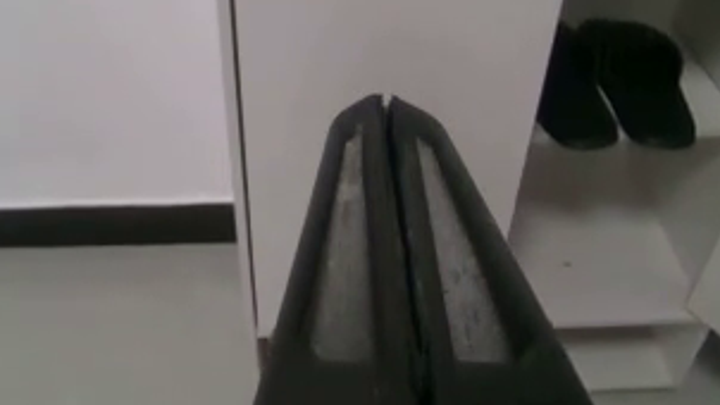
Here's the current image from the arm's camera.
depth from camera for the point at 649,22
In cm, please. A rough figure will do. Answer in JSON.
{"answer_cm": 85}
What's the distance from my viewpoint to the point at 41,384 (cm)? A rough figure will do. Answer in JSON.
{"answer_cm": 86}
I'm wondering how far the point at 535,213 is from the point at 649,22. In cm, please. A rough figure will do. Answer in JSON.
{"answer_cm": 24}
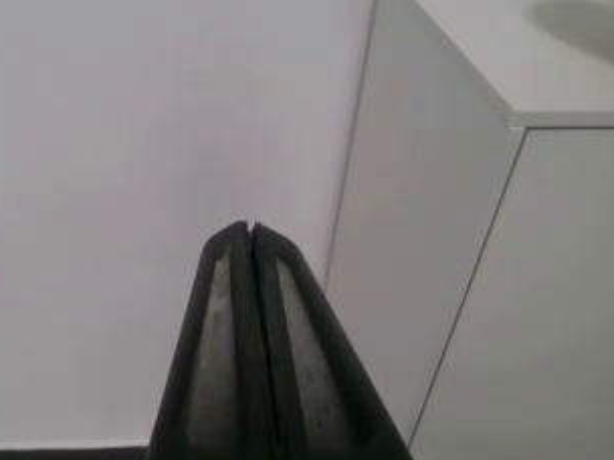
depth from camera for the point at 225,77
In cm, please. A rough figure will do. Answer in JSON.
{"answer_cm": 58}
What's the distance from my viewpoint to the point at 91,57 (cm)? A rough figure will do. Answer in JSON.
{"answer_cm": 54}
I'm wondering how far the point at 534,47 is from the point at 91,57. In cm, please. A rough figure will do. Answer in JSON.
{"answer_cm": 34}
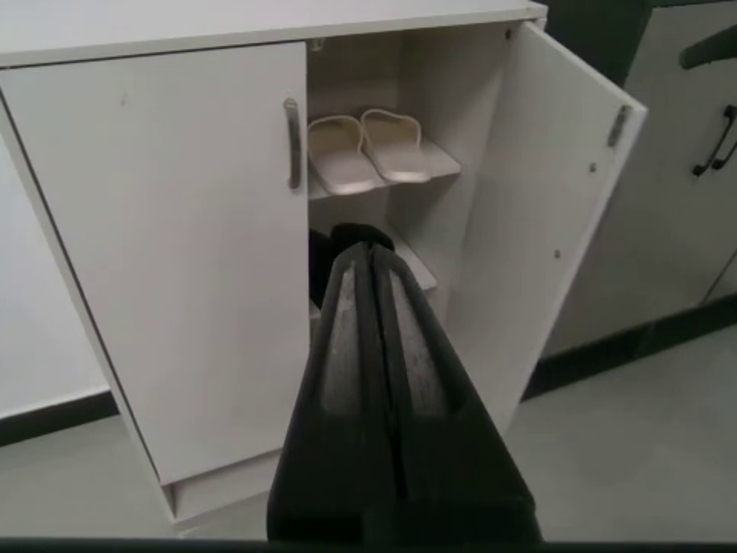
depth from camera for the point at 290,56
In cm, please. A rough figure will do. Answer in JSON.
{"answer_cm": 39}
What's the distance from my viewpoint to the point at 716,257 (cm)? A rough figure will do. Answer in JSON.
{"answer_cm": 95}
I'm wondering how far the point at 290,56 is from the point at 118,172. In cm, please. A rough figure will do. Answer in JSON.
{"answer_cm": 16}
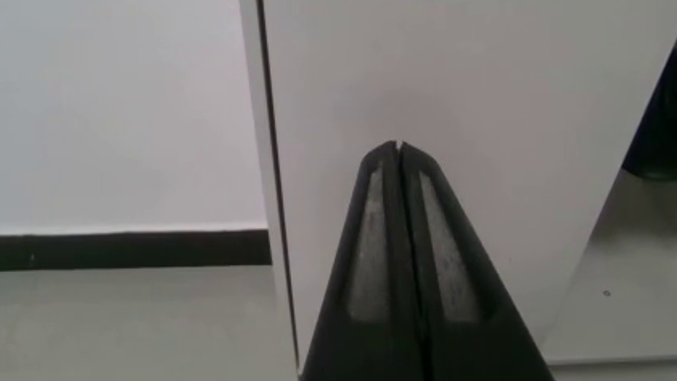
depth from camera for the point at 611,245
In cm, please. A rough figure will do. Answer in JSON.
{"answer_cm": 60}
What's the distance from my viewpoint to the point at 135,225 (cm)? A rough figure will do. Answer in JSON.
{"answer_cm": 70}
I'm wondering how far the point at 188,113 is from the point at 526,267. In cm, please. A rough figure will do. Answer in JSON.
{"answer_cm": 40}
